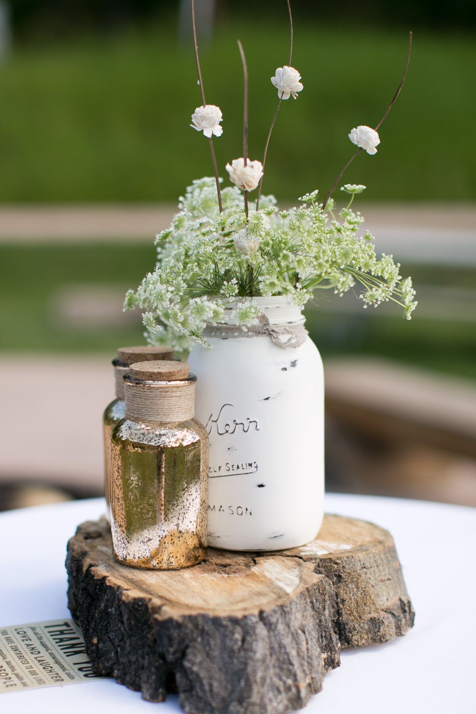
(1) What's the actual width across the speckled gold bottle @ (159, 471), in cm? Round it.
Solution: Around 6 centimetres.
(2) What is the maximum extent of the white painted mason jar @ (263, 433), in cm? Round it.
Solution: Around 17 centimetres.
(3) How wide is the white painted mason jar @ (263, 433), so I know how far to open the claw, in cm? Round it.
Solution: Around 8 centimetres.
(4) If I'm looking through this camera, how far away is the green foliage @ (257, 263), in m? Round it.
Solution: Around 0.80 metres.
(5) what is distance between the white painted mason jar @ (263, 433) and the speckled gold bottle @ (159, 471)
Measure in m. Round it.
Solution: Around 0.09 metres.
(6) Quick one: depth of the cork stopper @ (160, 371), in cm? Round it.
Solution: Around 79 centimetres.
